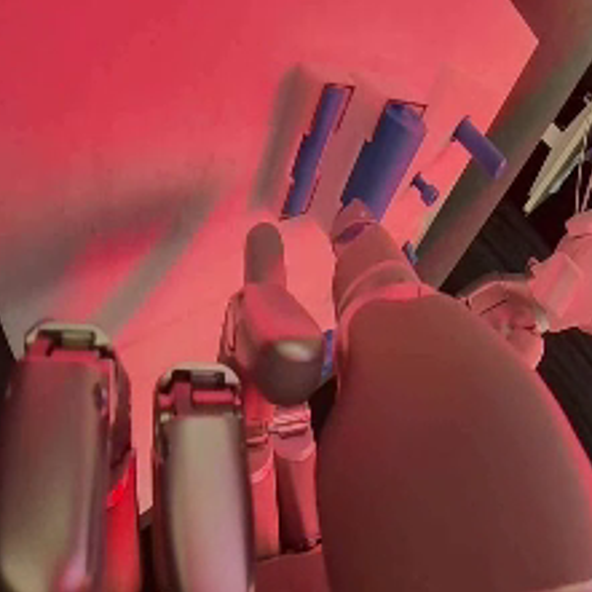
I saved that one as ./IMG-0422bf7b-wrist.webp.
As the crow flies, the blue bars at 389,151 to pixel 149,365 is 144 mm.
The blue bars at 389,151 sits 151 mm from the camera.
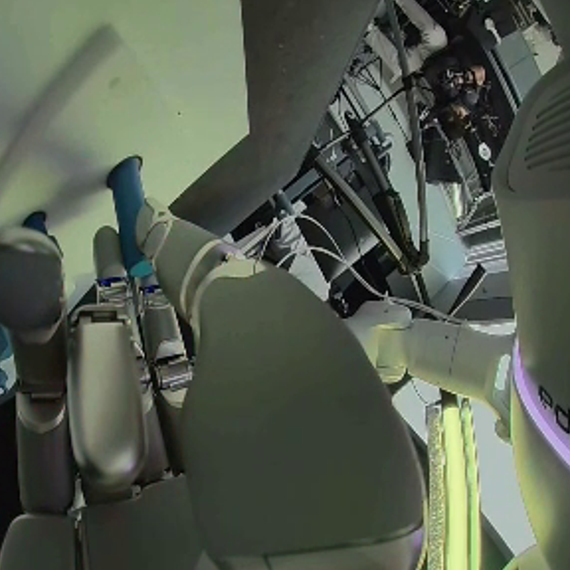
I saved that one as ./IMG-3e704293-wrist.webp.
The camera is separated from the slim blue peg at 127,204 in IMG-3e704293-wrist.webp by 105 mm.
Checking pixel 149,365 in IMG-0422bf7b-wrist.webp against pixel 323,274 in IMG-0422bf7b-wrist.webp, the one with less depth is pixel 149,365 in IMG-0422bf7b-wrist.webp.
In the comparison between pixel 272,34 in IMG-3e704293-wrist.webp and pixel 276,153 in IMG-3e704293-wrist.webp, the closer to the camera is pixel 272,34 in IMG-3e704293-wrist.webp.
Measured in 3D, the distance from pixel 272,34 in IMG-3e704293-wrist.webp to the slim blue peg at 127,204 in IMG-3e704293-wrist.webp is 112 mm.
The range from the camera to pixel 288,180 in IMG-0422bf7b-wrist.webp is 152 mm.
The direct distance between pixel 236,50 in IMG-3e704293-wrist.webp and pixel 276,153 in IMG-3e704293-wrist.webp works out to 241 mm.
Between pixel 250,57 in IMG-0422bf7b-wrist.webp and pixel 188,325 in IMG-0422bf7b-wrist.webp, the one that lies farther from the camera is pixel 188,325 in IMG-0422bf7b-wrist.webp.
